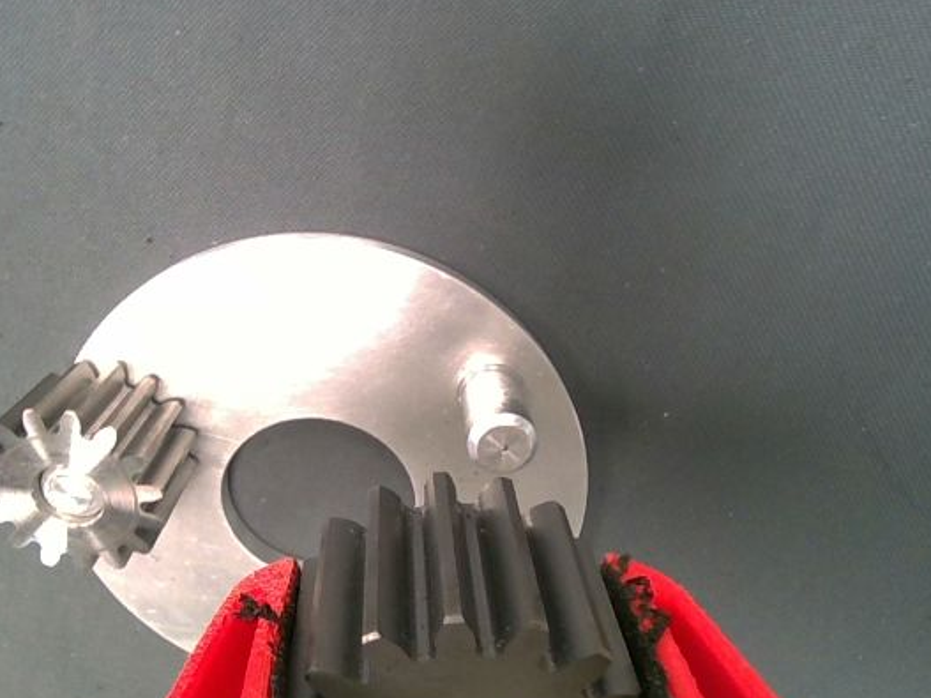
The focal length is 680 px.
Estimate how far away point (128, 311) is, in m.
0.16
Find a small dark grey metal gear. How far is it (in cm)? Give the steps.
Location: (461, 681)
Endpoints: (293, 644), (631, 664)
Span in pixels = sqrt((631 - 293)**2 + (664 - 644)**2) = 339 px
Physical span ~ 4.0 cm
Distance = focal length * physical span / span in pixels = 680 * 4.0 / 339 = 8.0 cm
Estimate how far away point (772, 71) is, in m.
0.14
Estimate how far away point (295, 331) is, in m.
0.16
